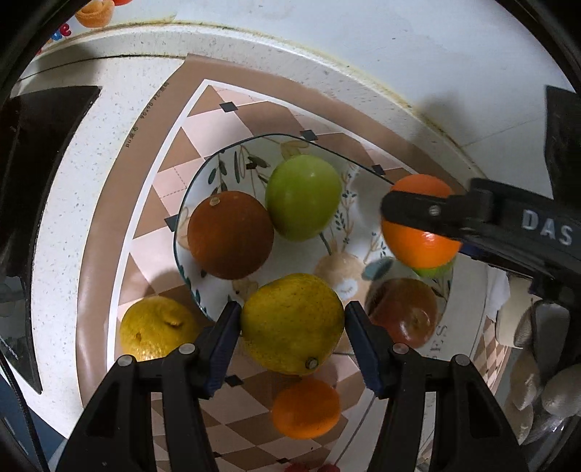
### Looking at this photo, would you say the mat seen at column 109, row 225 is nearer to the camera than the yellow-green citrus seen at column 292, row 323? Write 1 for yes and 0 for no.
0

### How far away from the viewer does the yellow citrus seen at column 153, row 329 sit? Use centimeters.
About 10.7 centimeters.

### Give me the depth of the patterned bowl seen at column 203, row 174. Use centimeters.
Estimated at 14.5 centimeters.

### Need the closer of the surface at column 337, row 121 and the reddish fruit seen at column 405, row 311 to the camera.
The reddish fruit seen at column 405, row 311, I think.

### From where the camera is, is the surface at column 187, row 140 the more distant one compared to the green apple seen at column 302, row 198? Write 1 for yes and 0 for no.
1

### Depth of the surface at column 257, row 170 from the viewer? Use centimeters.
Somewhere near 16.9 centimeters.

